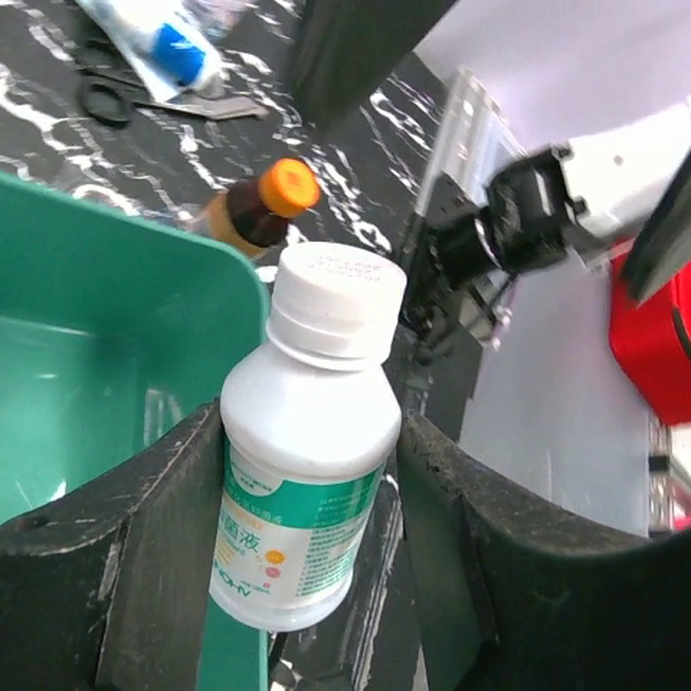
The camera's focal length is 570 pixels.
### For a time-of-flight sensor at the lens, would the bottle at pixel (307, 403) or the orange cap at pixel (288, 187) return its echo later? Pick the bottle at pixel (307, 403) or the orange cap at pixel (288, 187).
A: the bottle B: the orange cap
B

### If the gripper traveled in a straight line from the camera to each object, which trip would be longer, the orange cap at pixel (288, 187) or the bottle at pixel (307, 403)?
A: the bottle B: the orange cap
B

